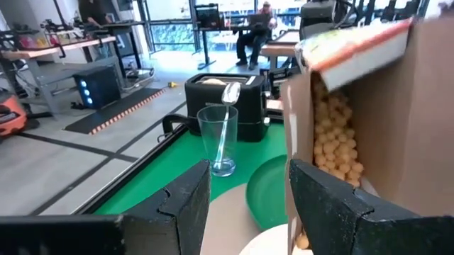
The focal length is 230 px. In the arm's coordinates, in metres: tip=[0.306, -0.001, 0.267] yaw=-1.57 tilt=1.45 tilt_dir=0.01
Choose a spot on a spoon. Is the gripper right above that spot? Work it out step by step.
Spoon: at (227, 112)
Spot straight below the gripper: below the picture
Error right in the picture ≈ -0.022 m
Error up in the picture ≈ 0.387 m
Picture right, in the arm's axes = (cos(yaw), sin(yaw)) = (cos(-1.57), sin(-1.57)) = (0.001, -1.000)
Picture up, in the arm's axes = (-sin(yaw), cos(yaw)) = (1.000, 0.001)
Move = error right * picture right + error up * picture up = -0.022 * (0.001, -1.000) + 0.387 * (1.000, 0.001) = (0.387, 0.022) m
New position = tip + move = (0.306, -0.001) + (0.387, 0.022) = (0.693, 0.021) m
Distance to move = sqrt(0.387^2 + 0.022^2) = 0.388 m
Lined up (within 0.02 m)? 0.388 >= 0.02, so no
